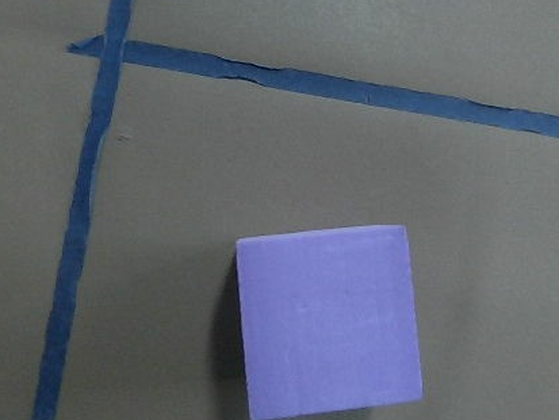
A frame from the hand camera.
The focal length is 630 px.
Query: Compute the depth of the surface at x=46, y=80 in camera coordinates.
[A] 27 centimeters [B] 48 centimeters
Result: A
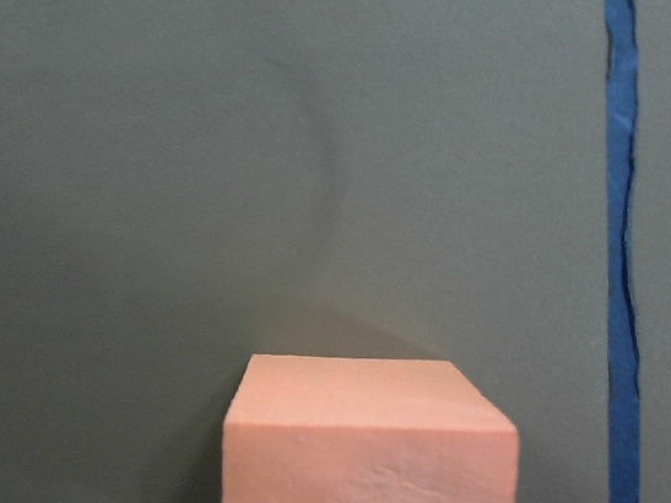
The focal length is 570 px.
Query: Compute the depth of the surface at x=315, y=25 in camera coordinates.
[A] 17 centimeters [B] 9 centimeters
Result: A
